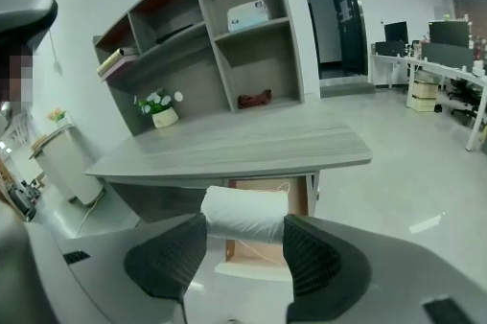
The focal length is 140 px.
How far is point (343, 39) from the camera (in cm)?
247.4
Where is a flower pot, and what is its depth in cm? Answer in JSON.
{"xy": [166, 118], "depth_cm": 61.0}
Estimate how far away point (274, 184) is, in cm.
32.5
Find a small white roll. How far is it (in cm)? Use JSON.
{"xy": [236, 214], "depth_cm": 7.6}
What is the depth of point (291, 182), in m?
0.32
